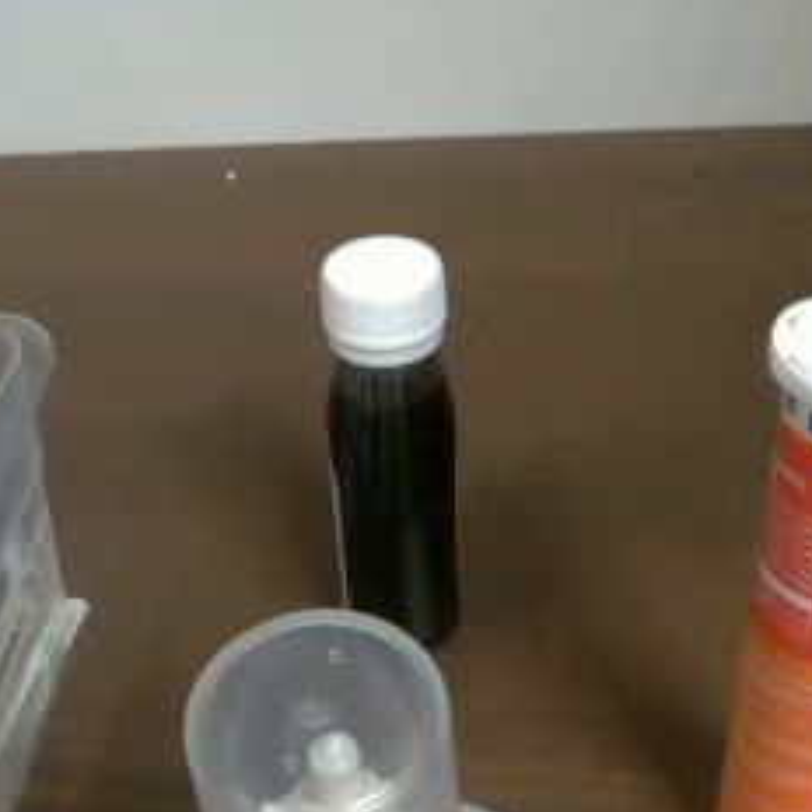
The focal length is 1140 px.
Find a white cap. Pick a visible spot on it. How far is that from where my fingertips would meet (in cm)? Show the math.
Where the fingertips would meet: pixel (288, 689), depth ≈ 9.5 cm
White cap: pixel (383, 288), depth ≈ 26.7 cm
Ahead = object depth − fingertip depth = 26.7 − 9.5 = 17.2 cm
Right of the fingertips ≈ 2.2 cm
Down from the fingertips ≈ -3.1 cm
Straight-line distance = √(ahead² + right² + down²) = √(17.2² + 2.2² + (-3.1)²) = 17.6 cm
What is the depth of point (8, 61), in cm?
62.2
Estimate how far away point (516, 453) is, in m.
0.380
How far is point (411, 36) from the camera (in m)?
0.585
